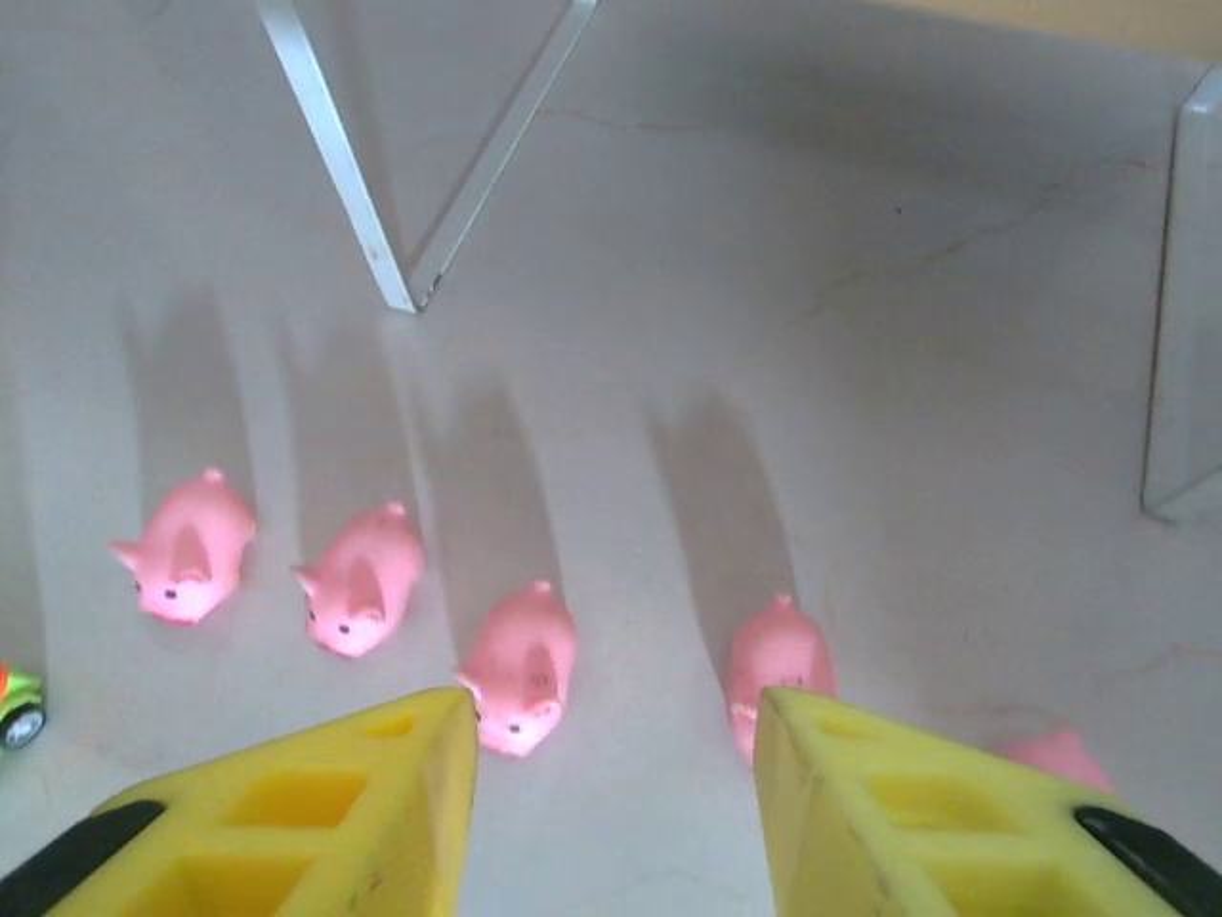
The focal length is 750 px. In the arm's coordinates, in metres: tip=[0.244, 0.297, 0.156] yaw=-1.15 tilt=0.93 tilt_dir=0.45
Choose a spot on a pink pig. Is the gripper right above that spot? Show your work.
Pink pig: pixel (184, 564)
Where the gripper would land: (628, 788)
Gap right in the image ≈ -0.136 m
Gap up in the image ≈ 0.061 m
Image right, in the arm's axes = (cos(yaw), sin(yaw)) = (cos(-1.15), sin(-1.15)) = (0.408, -0.913)
Image up, in the arm's axes = (-sin(yaw), cos(yaw)) = (0.913, 0.408)
Move = gap right × image right + gap up × image up = -0.136 × (0.408, -0.913) + 0.061 × (0.913, 0.408) = (0.000, 0.149) m
Target = tip + move = (0.244, 0.297) + (0.000, 0.149) = (0.244, 0.446) m
Distance to move = √(0.000² + 0.149²) = 0.149 m
Lined up (within 0.02 m)? 0.149 ≥ 0.02, so no
